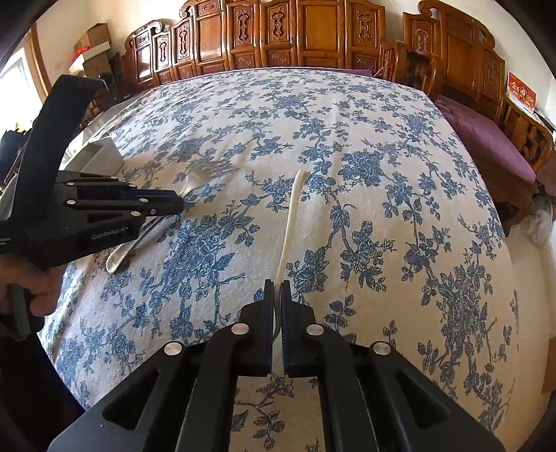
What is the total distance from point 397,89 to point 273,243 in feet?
1.763

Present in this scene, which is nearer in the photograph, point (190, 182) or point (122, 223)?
point (122, 223)

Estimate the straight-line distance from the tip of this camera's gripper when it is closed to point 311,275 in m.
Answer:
0.032

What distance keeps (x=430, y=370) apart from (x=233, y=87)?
1.943ft

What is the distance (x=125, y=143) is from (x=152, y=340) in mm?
409

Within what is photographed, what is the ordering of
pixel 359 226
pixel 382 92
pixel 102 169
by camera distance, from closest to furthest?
1. pixel 359 226
2. pixel 102 169
3. pixel 382 92

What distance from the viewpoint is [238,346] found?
73 millimetres

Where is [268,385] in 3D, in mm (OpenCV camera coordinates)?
(-5, 93, 109)

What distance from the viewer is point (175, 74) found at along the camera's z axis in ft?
3.704

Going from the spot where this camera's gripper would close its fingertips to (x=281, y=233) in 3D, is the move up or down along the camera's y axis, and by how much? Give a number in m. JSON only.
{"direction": "up", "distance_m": 0.038}

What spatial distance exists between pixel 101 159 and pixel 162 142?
108 millimetres

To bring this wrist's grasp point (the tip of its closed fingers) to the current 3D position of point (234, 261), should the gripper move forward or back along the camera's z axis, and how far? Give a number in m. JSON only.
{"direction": "forward", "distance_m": 0.033}

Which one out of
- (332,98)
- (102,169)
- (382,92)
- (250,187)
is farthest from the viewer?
(382,92)

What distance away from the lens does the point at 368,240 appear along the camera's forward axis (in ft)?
0.528

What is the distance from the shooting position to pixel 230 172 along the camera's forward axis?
22.2cm

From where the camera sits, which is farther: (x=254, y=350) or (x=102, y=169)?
(x=102, y=169)

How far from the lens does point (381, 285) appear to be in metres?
0.139

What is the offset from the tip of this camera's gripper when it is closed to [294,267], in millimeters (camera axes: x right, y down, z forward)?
(12, -13, 26)

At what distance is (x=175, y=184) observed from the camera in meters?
0.225

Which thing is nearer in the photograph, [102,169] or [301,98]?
[102,169]

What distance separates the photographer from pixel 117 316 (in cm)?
14.0

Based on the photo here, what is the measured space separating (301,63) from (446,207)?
119.5 cm

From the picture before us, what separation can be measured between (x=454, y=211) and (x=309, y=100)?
11.71 inches

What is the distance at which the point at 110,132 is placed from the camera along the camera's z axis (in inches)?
16.23

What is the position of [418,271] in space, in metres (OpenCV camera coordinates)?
(0.112, 0.029, 0.140)

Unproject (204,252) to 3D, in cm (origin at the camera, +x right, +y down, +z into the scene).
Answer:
(-5.9, 1.5, 16.9)

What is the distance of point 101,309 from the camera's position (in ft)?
0.469
